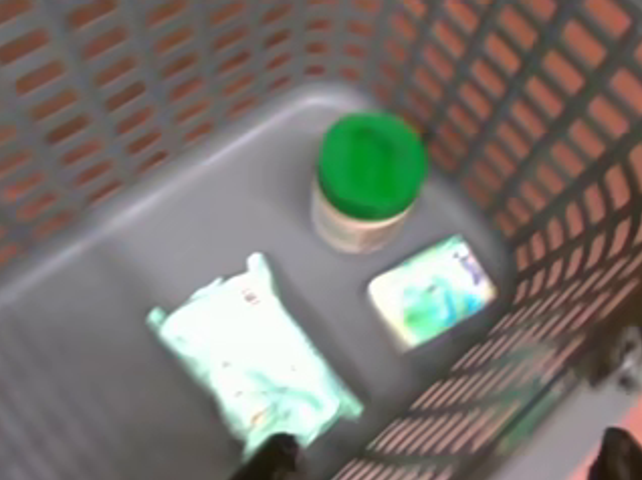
Q1. How wide is the green-lidded jar, so I know how far to open the claw, in m? Just the number.
A1. 0.064

Q2. How long is the green-lidded jar, as best you can tell, in m? Just the number.
A2. 0.093

Q3. What depth would a depth sensor at the camera report for the pale green packet at column 249, row 355, in m? Just the number.
A3. 0.402

Q4. Kindly provide the distance between the green-lidded jar at column 370, row 174 and the pale green packet at column 249, row 355. Give it in m. Just the number.
A4. 0.133

